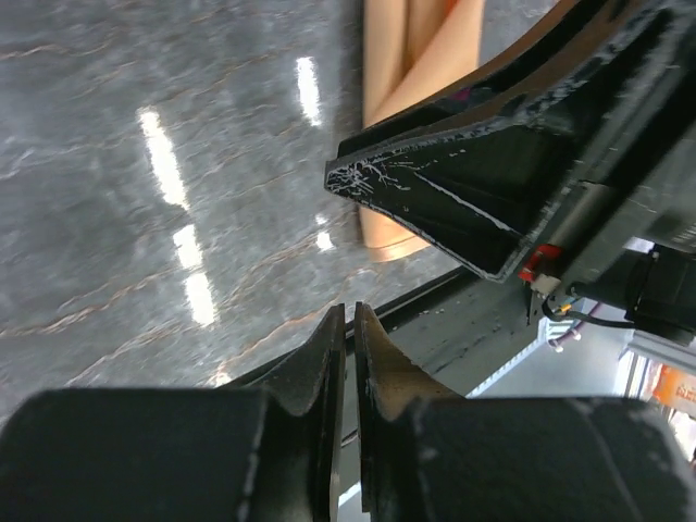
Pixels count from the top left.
Give the depth of the point at x=291, y=200 relative to the camera. Answer: around 22.0 centimetres
Give me the direct distance from the point at x=306, y=491 to the point at x=475, y=396. Answer: around 38.2 centimetres
Looking at this photo, what's the depth of the point at x=306, y=491? Answer: around 6.2 centimetres
